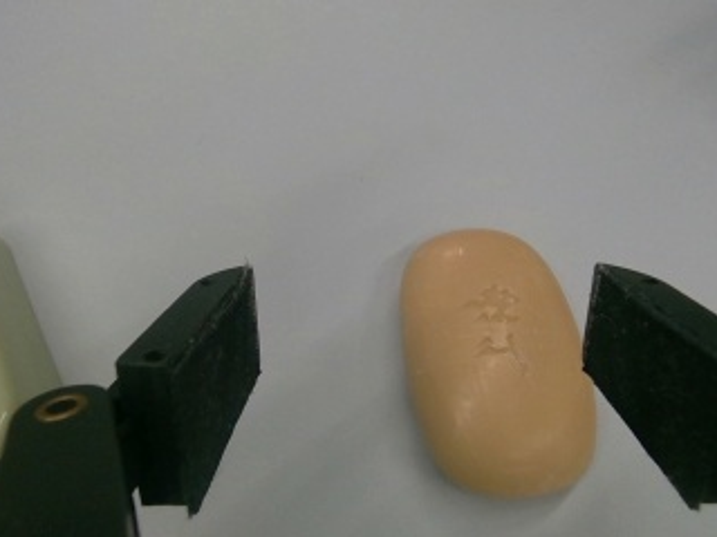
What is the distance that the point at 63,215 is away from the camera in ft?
0.691

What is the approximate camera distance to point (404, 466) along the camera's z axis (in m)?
0.153

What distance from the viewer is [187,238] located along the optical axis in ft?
0.666

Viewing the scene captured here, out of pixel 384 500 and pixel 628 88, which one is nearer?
pixel 384 500

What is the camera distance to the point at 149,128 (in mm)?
238

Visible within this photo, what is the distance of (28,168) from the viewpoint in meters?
0.226

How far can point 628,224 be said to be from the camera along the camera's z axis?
7.96 inches

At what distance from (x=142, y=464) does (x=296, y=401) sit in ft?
0.322

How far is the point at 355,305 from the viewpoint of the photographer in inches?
7.26

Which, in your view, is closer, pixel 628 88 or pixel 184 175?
pixel 184 175

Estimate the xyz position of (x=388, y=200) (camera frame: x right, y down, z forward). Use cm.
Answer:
(1.3, -3.0, 21.2)

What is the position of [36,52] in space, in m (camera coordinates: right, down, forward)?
(-0.178, -0.120, 0.273)

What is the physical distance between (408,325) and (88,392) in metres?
0.107

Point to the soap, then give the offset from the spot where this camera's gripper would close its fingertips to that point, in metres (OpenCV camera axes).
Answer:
[500,361], offset (0.030, 0.020, 0.031)

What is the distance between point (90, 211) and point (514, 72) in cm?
21.9

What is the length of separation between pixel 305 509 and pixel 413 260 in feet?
0.288

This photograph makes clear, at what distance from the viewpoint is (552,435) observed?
0.137m

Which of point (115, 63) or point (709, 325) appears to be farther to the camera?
point (115, 63)
